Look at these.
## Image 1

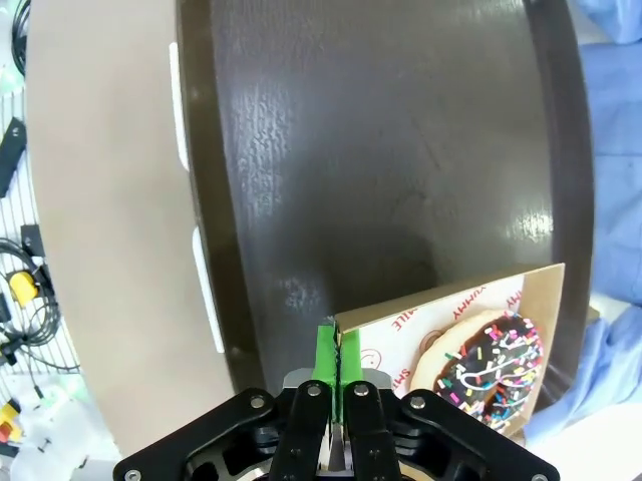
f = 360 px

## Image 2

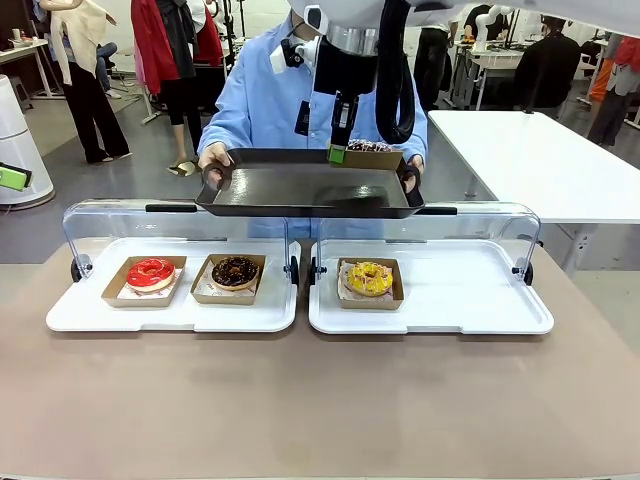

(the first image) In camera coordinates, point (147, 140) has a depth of 40 cm.
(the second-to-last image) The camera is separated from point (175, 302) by 45 cm.
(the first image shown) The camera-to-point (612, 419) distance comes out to 69 cm.
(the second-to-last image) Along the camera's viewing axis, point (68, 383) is 59 cm out.
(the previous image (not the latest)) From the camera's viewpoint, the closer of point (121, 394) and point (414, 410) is point (414, 410).
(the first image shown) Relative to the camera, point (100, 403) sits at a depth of 47 cm.
